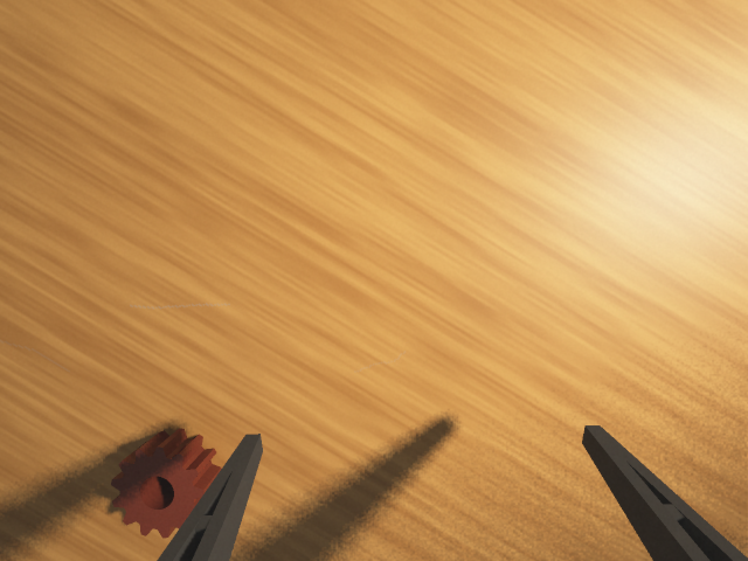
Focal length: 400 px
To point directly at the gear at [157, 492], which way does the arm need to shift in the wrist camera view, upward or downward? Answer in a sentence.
Move down in the image.

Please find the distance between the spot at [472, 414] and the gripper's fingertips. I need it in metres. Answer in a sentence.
It measures 0.041 m.

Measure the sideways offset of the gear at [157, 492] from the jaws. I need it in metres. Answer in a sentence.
It's 0.084 m to the left.

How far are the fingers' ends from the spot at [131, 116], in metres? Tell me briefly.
Something like 0.135 m.

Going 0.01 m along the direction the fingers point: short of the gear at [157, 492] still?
yep

